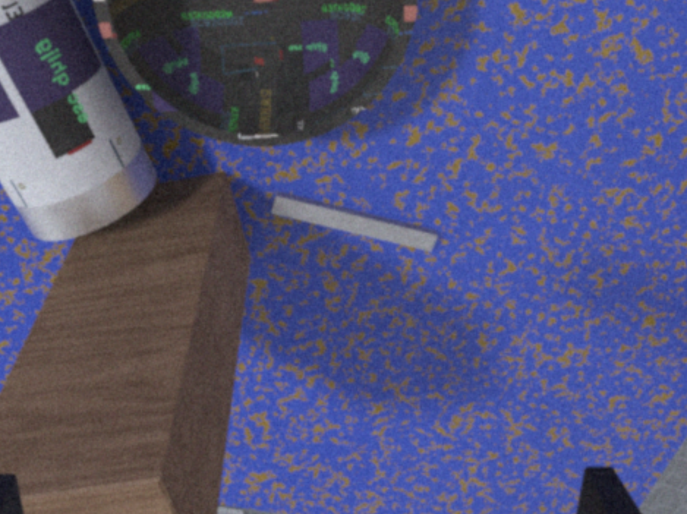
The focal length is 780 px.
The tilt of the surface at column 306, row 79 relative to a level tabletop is 52 degrees.
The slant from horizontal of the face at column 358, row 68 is 69 degrees.
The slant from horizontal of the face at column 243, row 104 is 65 degrees.
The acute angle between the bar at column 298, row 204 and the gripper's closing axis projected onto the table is 16 degrees.
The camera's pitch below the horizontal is 55 degrees.
